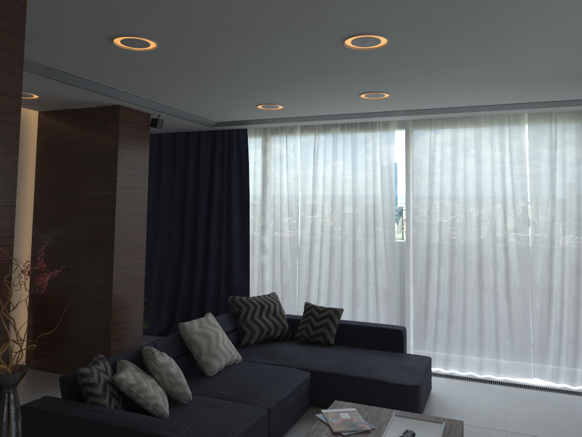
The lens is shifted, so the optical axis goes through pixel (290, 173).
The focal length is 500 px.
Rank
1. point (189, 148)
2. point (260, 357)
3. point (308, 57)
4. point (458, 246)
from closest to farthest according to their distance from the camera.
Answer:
point (308, 57) < point (260, 357) < point (458, 246) < point (189, 148)

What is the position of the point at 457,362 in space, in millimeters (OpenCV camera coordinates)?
(1659, 1873, 4994)

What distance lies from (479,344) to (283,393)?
2332 mm

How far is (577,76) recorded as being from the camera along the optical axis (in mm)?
3546

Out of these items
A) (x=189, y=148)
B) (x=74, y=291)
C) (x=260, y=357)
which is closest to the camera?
(x=260, y=357)

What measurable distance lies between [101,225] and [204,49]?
2.41m

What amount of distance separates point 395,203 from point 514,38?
2.90 meters

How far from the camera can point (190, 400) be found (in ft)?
10.7

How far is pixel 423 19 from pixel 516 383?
378 cm

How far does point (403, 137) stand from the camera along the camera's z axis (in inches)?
217

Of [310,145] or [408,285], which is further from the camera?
[310,145]

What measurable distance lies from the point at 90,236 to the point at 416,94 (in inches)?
128

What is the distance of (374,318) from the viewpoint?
5397mm

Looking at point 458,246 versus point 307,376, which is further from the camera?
point 458,246

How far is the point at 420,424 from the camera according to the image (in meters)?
2.94

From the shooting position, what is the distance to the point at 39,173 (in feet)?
16.6

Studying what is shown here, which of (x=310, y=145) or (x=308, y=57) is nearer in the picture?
(x=308, y=57)

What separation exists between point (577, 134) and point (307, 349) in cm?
320

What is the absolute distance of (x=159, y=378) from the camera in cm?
321

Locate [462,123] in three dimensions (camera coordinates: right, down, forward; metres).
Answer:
(1.77, -0.51, 5.16)

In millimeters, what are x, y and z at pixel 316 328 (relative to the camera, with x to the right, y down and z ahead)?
(245, 1462, 4759)

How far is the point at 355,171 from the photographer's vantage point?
218 inches

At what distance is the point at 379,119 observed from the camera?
5.28 metres
